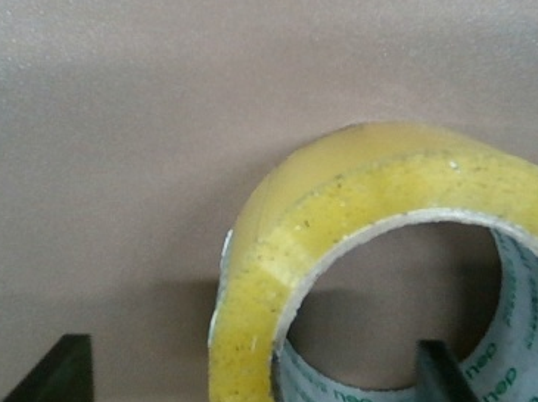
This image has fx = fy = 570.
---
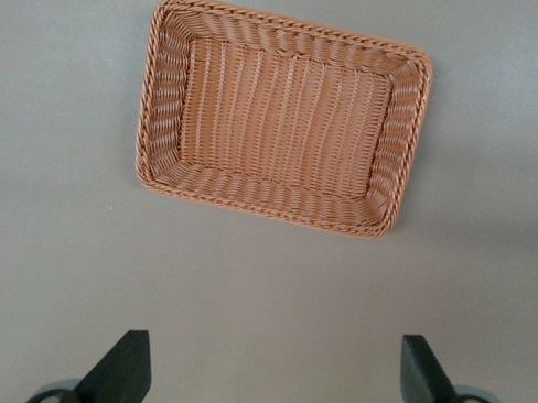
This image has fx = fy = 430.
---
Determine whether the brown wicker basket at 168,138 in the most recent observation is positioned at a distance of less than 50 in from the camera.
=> Yes.
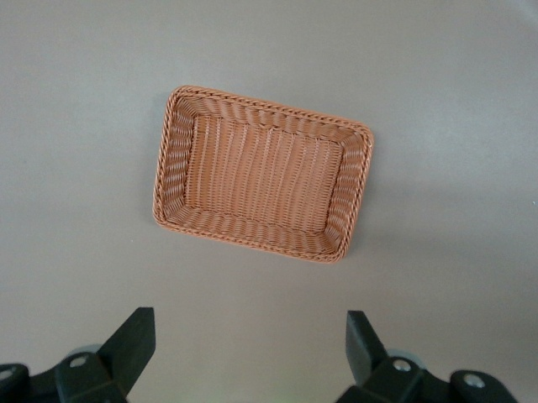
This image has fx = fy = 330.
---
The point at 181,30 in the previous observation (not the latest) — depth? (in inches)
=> 22 in, roughly.
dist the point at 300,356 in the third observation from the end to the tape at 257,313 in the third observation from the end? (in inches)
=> They're about 3 in apart.
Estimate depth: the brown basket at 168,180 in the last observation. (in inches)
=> It's 22 in away.
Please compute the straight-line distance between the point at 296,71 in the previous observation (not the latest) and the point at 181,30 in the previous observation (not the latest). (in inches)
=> Roughly 6 in in a straight line.
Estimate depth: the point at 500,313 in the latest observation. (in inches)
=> The depth is 25 in.
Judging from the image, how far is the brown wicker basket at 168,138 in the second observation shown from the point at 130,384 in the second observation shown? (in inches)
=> It's about 19 in.
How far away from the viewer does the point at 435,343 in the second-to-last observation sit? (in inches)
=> About 25 in from the camera.
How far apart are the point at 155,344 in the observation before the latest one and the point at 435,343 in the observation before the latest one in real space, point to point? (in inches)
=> My estimate is 17 in.
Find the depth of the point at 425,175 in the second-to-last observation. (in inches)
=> The depth is 23 in.
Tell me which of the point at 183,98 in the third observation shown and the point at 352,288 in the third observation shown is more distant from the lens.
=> I think the point at 352,288 in the third observation shown.
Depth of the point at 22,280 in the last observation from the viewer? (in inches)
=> That's 26 in.
